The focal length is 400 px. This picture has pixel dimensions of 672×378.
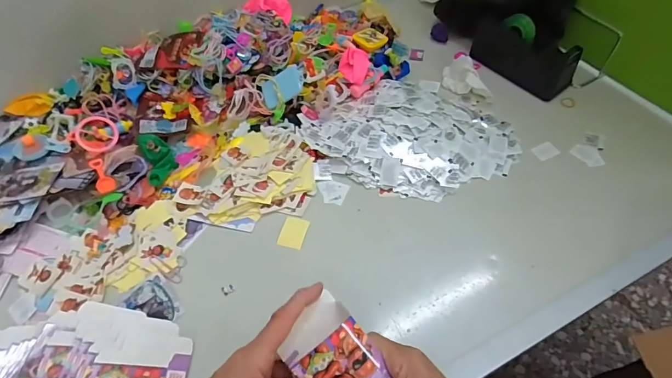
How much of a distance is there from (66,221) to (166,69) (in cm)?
25.4

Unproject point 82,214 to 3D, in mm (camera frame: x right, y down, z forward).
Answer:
(-325, 33, 509)

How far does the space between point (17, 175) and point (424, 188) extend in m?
0.525

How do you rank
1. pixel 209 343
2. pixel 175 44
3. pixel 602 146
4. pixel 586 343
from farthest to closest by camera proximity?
pixel 586 343 → pixel 175 44 → pixel 602 146 → pixel 209 343

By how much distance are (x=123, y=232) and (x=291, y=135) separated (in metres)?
0.241

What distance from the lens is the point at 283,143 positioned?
534 mm

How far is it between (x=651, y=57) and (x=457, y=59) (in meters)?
0.250

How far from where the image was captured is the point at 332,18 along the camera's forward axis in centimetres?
68.1

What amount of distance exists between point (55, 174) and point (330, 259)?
1.216ft

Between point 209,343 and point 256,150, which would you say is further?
point 256,150

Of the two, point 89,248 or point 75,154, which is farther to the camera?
point 75,154

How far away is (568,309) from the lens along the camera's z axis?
414mm

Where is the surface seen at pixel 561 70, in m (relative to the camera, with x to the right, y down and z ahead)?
(0.315, -0.165, 0.555)

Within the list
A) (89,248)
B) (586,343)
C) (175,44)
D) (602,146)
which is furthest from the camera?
(586,343)

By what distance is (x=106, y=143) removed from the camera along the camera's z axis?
554 millimetres

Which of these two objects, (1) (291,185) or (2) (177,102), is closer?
(1) (291,185)

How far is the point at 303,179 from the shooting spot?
512mm

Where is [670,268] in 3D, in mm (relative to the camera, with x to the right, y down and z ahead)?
(918, 218, 1090)

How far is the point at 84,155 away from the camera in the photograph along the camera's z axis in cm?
53.4

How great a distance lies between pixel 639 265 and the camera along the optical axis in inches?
17.28

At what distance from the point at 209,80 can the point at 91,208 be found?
0.240 m

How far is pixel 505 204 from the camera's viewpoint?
494 millimetres

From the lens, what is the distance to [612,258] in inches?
17.59
